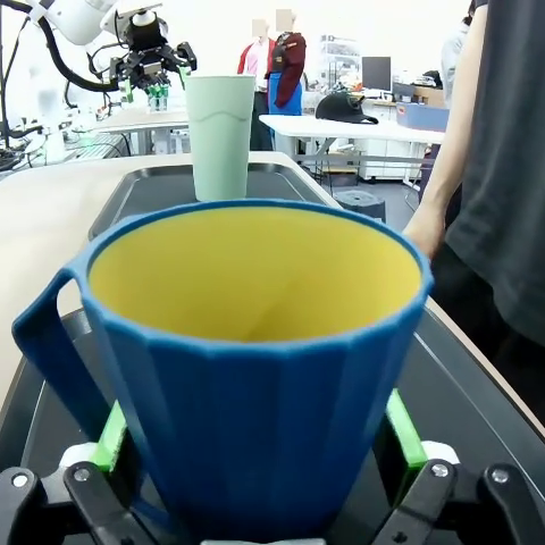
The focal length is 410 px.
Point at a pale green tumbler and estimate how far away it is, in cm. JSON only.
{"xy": [218, 99], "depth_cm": 43.9}
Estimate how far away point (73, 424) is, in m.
0.188
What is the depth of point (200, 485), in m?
0.088
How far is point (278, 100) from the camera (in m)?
3.501
